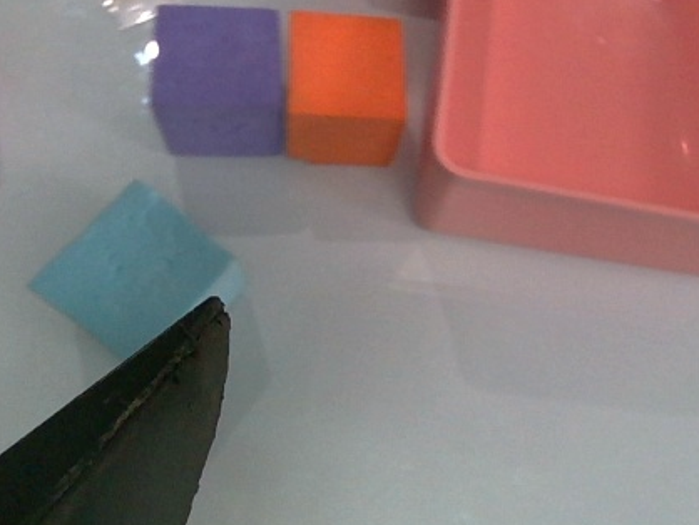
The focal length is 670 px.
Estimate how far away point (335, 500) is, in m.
0.317
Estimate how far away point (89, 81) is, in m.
0.371
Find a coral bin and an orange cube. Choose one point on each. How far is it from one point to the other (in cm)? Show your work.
Coral bin: at (658, 96), depth: about 45.7 cm
Orange cube: at (345, 57), depth: about 34.3 cm
Offset in the image plane: about 19.7 cm
Depth offset = 45.7 - 34.3 = 11.4 cm
Straight-line distance = sqrt(offset in the image plane^2 + depth offset^2) = sqrt(19.7^2 + 11.4^2) = 22.8 cm
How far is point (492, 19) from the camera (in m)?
0.449
